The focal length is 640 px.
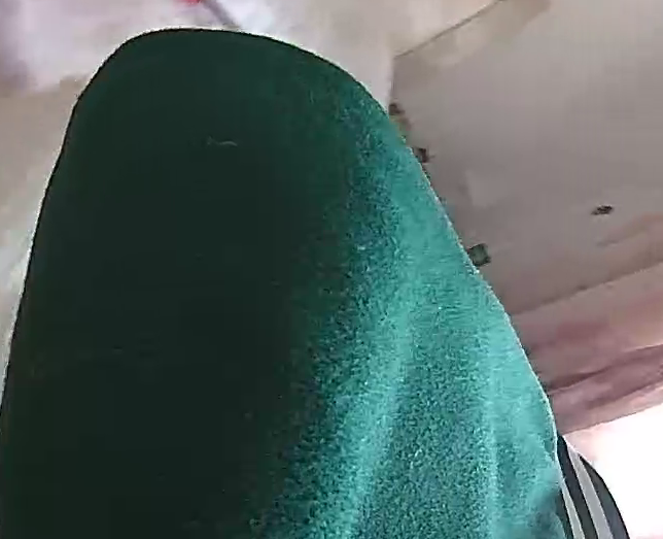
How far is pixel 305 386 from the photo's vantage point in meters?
0.100

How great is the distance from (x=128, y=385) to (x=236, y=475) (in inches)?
0.82

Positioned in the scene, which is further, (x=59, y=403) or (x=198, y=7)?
(x=198, y=7)

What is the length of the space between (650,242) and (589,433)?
1.817 ft

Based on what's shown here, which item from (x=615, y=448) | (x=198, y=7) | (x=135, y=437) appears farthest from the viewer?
(x=615, y=448)

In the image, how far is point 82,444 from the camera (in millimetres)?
83

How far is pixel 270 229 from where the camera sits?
4.43 inches

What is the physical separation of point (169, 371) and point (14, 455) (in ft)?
0.089

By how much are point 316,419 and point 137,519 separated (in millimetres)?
33

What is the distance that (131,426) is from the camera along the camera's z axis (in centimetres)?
8.5

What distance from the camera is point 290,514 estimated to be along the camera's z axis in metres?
0.087

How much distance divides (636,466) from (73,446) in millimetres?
1429

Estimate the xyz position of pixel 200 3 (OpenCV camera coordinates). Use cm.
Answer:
(-16.1, -37.1, 81.1)

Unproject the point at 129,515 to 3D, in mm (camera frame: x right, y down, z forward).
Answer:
(-27, 33, 77)

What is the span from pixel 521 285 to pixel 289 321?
1.655m

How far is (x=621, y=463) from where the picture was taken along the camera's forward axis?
4.191ft

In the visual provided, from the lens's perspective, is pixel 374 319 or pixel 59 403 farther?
pixel 374 319

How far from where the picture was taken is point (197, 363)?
0.093 metres

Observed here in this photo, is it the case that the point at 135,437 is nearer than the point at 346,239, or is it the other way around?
the point at 135,437

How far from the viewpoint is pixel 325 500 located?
93 mm

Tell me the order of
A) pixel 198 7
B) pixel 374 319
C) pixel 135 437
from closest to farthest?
pixel 135 437, pixel 374 319, pixel 198 7

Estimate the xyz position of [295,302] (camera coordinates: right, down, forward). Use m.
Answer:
(-0.006, 0.006, 0.107)

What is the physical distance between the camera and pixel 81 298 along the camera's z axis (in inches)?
3.82
